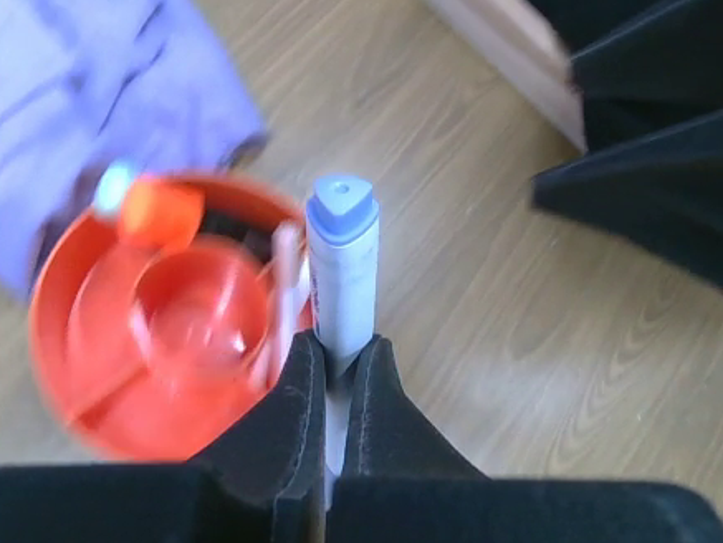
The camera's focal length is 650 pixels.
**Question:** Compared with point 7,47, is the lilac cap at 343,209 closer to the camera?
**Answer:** yes

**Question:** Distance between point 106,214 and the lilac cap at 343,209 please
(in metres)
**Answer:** 0.215 metres

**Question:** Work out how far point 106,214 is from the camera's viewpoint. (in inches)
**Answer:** 11.6 inches

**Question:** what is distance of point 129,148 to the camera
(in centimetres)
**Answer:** 39.5 centimetres

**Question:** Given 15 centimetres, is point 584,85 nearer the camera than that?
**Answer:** no

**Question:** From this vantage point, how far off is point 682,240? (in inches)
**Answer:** 7.0 inches

